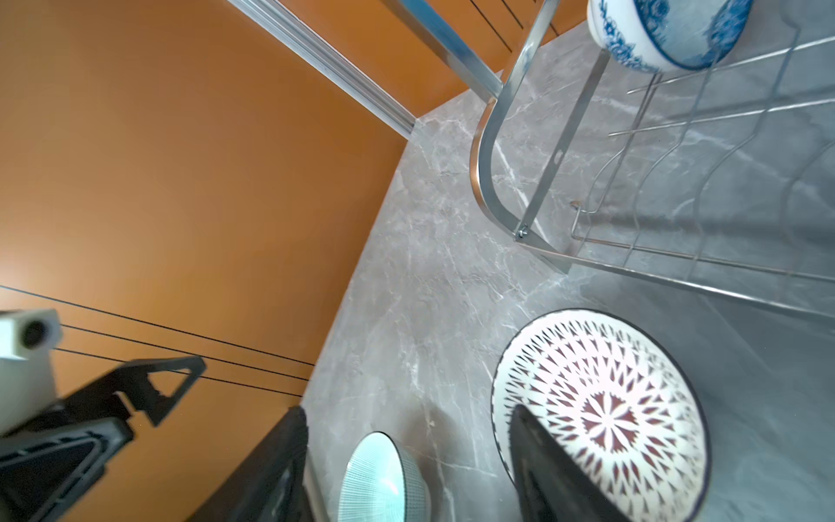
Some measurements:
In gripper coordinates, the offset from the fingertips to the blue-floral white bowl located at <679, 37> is 196 mm to the right, 125 mm up and 196 mm forward.
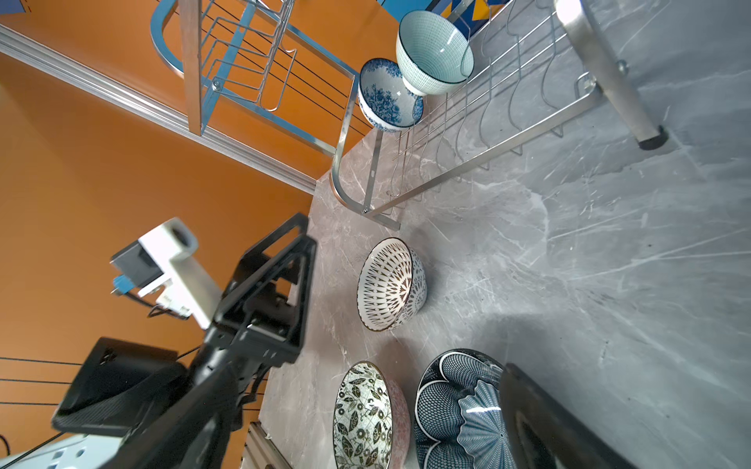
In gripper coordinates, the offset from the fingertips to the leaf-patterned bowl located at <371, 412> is 4 mm to the right, 269 mm down and 146 mm forward.
